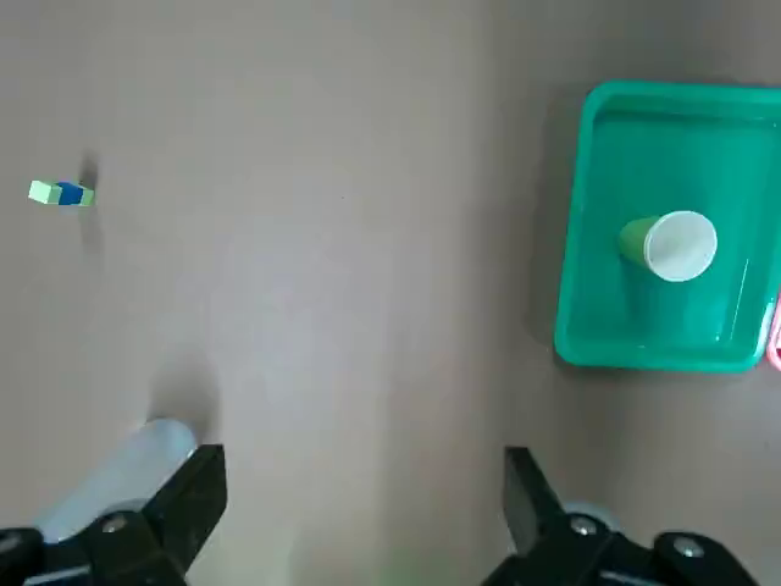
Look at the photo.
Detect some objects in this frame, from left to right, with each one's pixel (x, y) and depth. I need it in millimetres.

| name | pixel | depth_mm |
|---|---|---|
| green and blue block | [62, 193] | 531 |
| green plastic tray | [644, 148] | 562 |
| green cup | [676, 245] | 494 |

